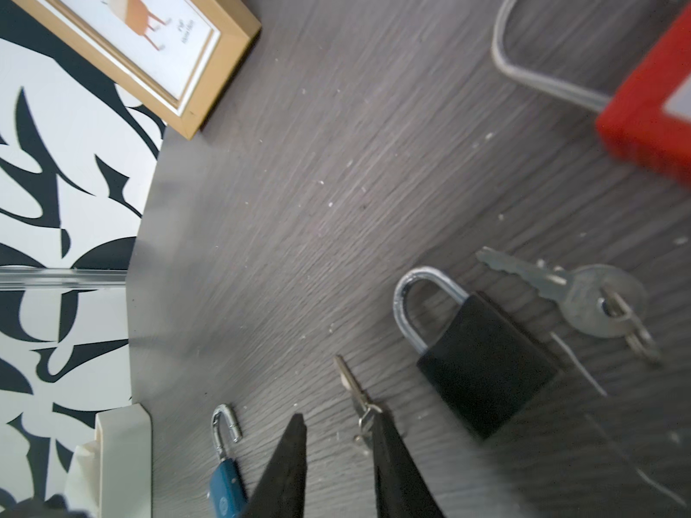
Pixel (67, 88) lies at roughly 39.5 cm from the camera.
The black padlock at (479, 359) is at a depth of 8.2 cm.
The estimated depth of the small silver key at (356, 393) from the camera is 12.9 cm.
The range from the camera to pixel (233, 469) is 21.4 cm.
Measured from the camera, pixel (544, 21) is 8.5 cm away.
